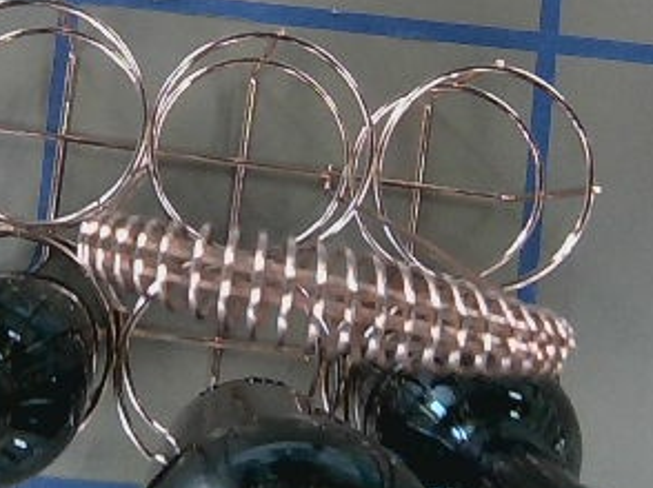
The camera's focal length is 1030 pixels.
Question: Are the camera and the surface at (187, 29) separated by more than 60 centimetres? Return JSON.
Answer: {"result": false}

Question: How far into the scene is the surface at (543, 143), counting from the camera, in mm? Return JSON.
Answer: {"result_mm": 518}

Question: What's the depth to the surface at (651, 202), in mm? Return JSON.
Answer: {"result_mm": 526}

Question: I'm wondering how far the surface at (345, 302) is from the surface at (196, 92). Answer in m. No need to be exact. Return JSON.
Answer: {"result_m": 0.33}

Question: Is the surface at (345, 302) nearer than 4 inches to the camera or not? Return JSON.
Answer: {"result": false}

